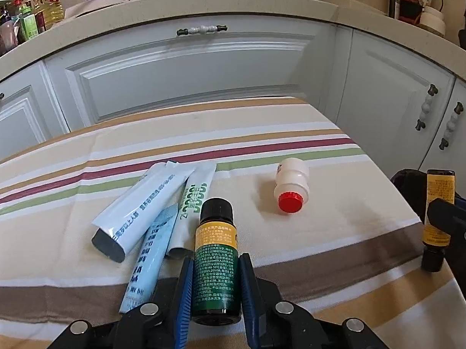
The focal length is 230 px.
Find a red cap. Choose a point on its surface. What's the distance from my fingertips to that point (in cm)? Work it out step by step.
Where the fingertips would meet: at (215, 267), depth ≈ 13.1 cm
Red cap: at (291, 203), depth ≈ 15.5 cm
Ahead = object depth − fingertip depth = 15.5 − 13.1 = 2.4 cm
Right of the fingertips ≈ 5.2 cm
Down from the fingertips ≈ -3.7 cm
Distance = √(ahead² + right² + down²) = √(2.4² + 5.2² + (-3.7)²) = 6.8 cm
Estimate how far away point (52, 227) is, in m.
0.166
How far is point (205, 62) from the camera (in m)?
0.511
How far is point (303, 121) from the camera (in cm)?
25.5
